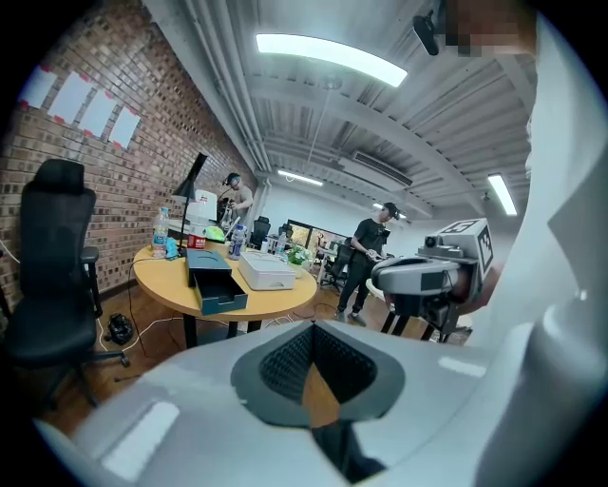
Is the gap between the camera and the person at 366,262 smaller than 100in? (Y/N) Y
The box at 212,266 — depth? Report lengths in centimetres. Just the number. 44.7
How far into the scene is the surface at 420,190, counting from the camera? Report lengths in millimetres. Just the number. 2785
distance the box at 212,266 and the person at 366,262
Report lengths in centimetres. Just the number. 169.2
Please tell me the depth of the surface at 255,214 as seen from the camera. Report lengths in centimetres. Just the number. 395.3
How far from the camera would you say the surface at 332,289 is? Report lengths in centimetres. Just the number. 312.1
